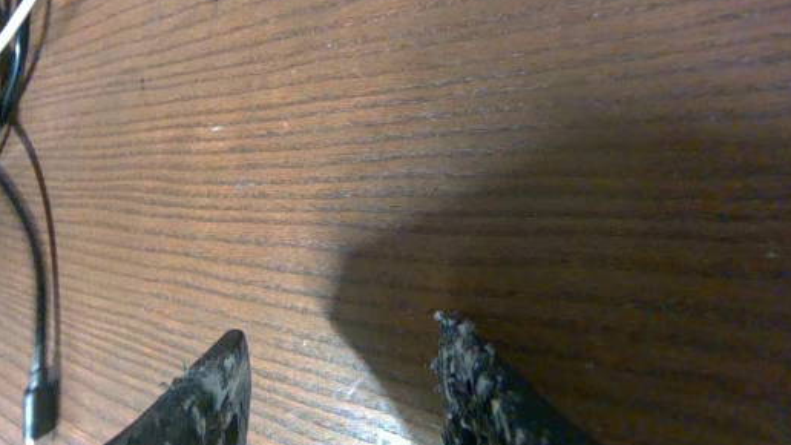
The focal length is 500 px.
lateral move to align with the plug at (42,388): Left by 0.11 meters.
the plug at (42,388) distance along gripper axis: 0.07 meters.
